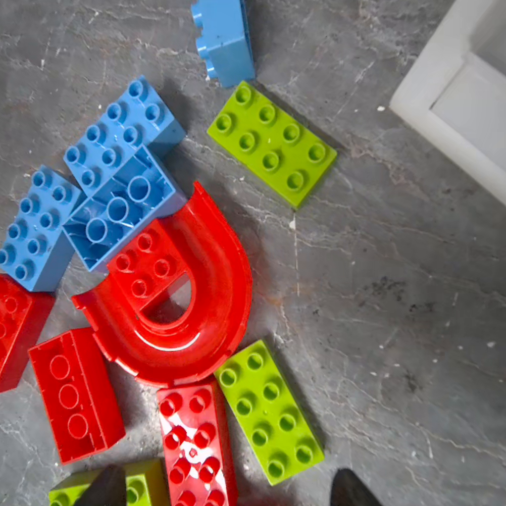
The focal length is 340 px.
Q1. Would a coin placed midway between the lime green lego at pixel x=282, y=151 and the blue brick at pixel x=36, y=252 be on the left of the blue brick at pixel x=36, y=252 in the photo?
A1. No.

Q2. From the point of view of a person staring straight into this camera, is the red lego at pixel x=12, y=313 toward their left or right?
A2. Right.

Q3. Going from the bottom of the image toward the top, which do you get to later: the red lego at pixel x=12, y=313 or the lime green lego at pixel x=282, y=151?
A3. The lime green lego.

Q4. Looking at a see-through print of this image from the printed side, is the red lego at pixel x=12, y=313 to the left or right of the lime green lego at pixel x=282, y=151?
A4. Left.

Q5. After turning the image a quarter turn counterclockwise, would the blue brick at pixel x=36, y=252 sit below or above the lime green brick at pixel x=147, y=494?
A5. Below.

